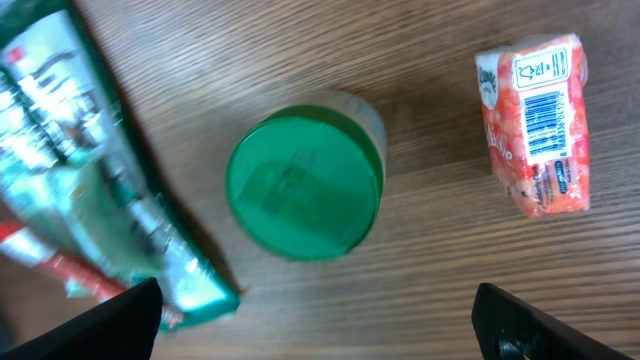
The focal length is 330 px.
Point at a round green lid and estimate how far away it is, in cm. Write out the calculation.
Location: (305, 181)
Endpoints: (226, 174), (378, 201)
Apparent size = sqrt((378 - 226)^2 + (201 - 174)^2) = 154 px
True size ≈ 6.4 cm
Depth = focal length * true size / apparent size = 330 * 6.4 / 154 = 13.7 cm
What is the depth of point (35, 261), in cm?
21.9
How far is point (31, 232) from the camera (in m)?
0.210
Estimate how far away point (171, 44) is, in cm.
20.9
